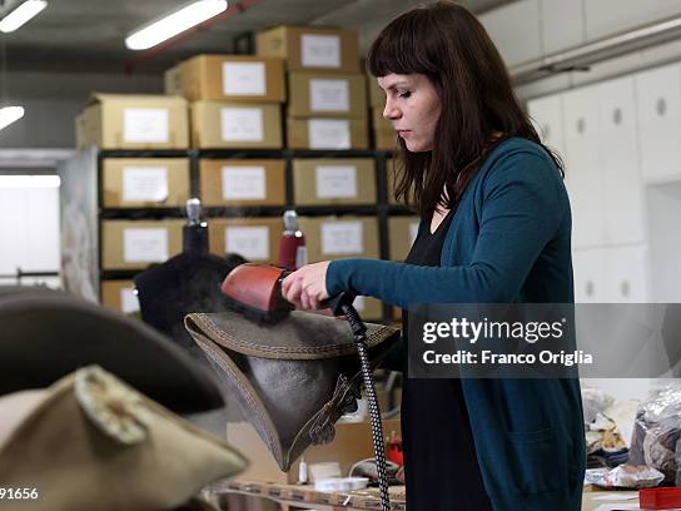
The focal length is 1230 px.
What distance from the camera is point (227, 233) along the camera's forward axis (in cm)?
702

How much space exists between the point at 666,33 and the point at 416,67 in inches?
187

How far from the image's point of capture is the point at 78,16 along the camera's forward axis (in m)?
8.55

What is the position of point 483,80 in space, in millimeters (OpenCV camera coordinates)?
(190, -232, 1636)

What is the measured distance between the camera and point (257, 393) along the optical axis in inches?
54.1

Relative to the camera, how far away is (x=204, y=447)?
1.52 ft

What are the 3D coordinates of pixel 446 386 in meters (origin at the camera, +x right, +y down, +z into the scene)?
(0.14, 0.17, 1.58)

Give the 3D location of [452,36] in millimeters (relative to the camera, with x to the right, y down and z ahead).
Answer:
(148, -288, 1624)

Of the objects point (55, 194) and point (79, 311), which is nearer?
point (79, 311)

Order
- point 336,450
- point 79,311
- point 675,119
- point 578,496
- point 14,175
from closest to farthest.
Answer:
1. point 79,311
2. point 578,496
3. point 336,450
4. point 675,119
5. point 14,175

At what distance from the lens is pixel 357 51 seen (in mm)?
7672

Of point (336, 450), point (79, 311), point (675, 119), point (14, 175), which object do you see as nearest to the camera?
point (79, 311)

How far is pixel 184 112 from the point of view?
727 cm

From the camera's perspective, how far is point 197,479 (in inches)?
18.2

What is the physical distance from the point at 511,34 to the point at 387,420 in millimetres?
5013

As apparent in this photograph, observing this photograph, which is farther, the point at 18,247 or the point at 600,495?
the point at 18,247

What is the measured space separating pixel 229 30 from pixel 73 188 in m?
2.22

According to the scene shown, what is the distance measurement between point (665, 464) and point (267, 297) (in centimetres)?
131

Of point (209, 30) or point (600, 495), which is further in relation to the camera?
point (209, 30)

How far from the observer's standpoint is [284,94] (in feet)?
24.7

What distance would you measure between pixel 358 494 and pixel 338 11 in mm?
6489

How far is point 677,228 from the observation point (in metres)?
6.31

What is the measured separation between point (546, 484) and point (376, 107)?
20.6 feet
